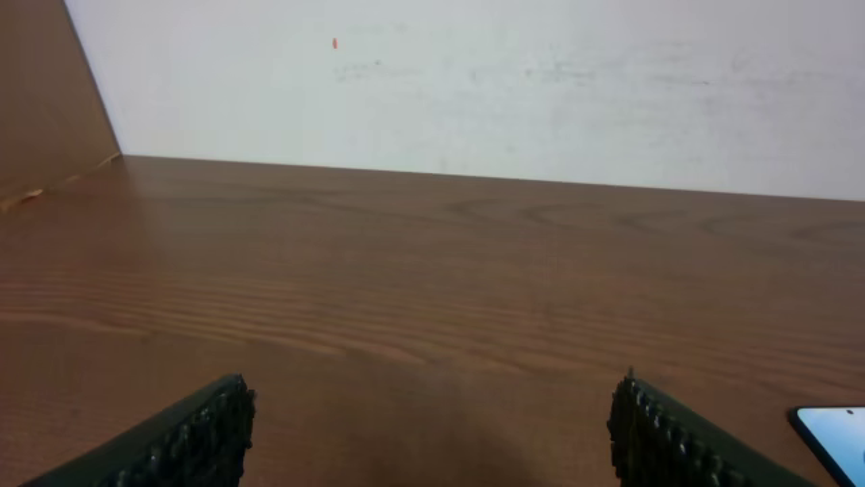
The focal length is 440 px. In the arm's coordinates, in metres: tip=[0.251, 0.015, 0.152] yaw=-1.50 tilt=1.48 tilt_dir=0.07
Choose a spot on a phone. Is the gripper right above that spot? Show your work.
Phone: pixel (830, 425)
Where the gripper would land: below the image
Error right in the image ≈ 0.253 m
Error up in the image ≈ 0.111 m
Image right, in the arm's axes = (cos(yaw), sin(yaw)) = (cos(-1.50), sin(-1.50)) = (0.071, -0.997)
Image up, in the arm's axes = (-sin(yaw), cos(yaw)) = (0.997, 0.071)
Move = error right * image right + error up * image up = 0.253 * (0.071, -0.997) + 0.111 * (0.997, 0.071) = (0.129, -0.244) m
Target = tip + move = (0.251, 0.015) + (0.129, -0.244) = (0.380, -0.229) m
Distance to move = sqrt(0.129^2 + (-0.244)^2) = 0.276 m
Lined up (within 0.02 m)? 0.276 >= 0.02, so no
